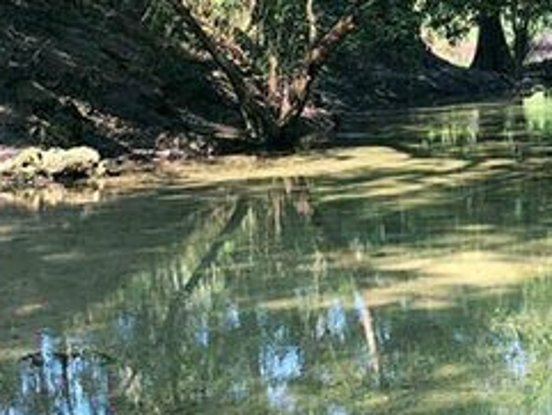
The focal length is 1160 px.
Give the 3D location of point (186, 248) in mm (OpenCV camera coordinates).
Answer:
(-806, 379, 10839)

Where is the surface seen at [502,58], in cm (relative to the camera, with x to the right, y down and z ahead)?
(915, -602, 4628)

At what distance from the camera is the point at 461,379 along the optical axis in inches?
247

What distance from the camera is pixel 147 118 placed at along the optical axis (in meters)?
19.8

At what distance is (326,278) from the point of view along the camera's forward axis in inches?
368

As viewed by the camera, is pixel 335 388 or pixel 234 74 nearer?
pixel 335 388

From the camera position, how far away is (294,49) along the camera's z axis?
21106 millimetres

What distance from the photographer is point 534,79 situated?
44.5 metres

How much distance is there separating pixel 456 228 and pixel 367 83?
22.9m

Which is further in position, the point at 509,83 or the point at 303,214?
the point at 509,83

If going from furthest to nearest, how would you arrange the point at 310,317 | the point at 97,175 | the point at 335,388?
the point at 97,175 > the point at 310,317 > the point at 335,388

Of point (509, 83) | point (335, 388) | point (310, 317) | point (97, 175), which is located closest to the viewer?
point (335, 388)

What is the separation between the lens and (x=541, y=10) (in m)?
43.1

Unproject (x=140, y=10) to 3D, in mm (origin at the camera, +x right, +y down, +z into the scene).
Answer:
(-2760, -4081, 24569)

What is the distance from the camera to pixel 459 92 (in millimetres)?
38705

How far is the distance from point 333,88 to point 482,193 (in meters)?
17.7

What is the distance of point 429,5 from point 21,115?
21.3 m

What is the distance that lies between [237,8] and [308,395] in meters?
16.4

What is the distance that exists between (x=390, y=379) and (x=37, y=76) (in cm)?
1366

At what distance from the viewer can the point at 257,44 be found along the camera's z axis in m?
21.1

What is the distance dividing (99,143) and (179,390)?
1240cm

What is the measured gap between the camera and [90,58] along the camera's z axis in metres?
20.6
